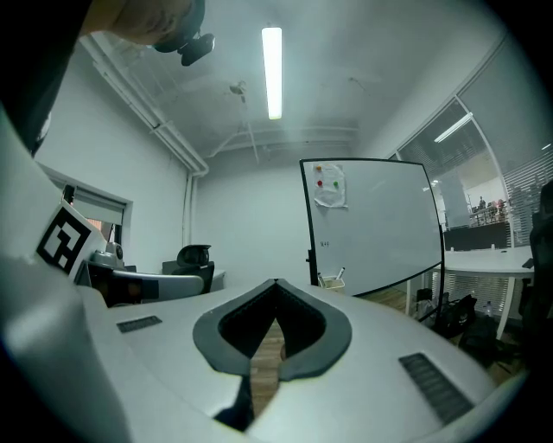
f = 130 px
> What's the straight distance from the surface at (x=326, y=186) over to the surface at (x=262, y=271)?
200.6 cm.
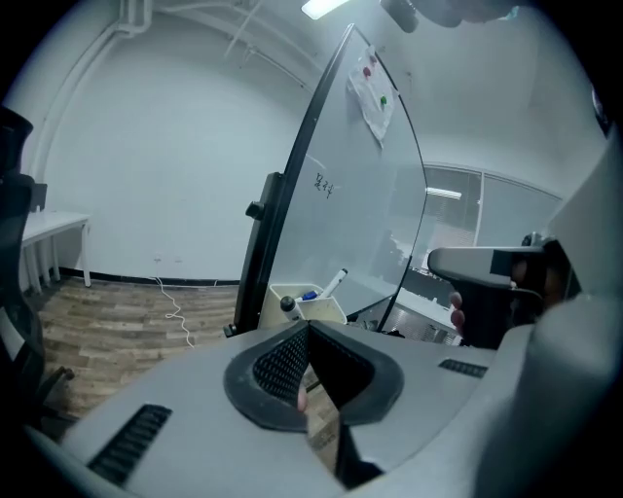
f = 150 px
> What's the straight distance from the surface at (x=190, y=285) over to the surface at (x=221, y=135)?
188.5 cm.
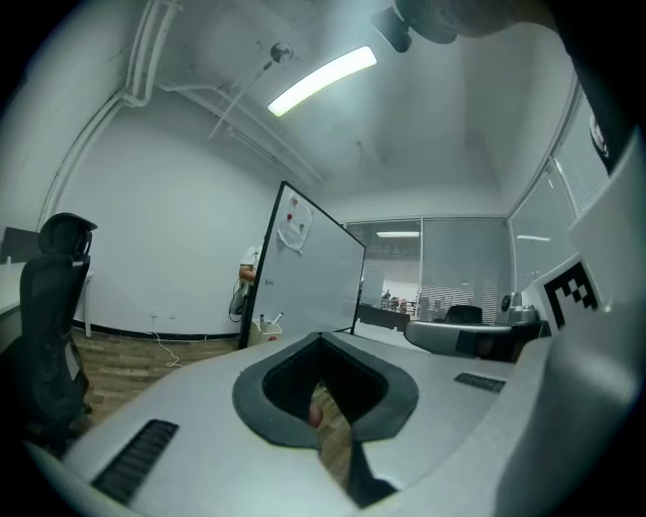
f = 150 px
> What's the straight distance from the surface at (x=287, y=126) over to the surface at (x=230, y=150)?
100.8 cm.
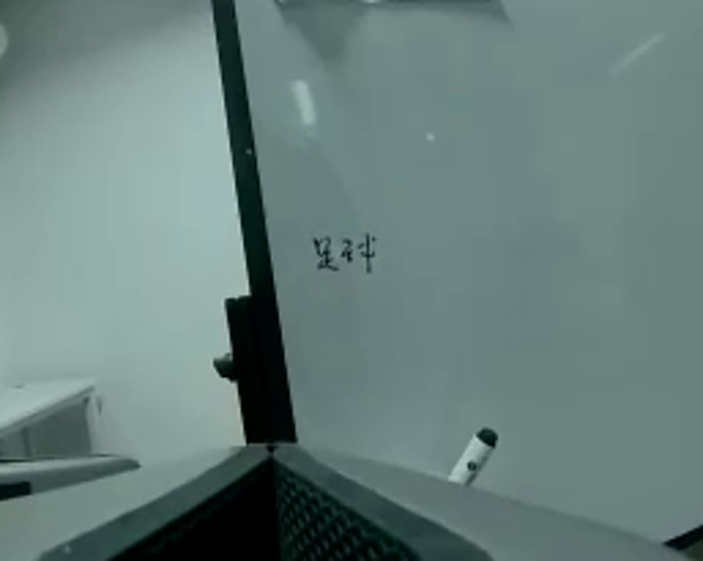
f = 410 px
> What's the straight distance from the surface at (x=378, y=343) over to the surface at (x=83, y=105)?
235.8 cm.
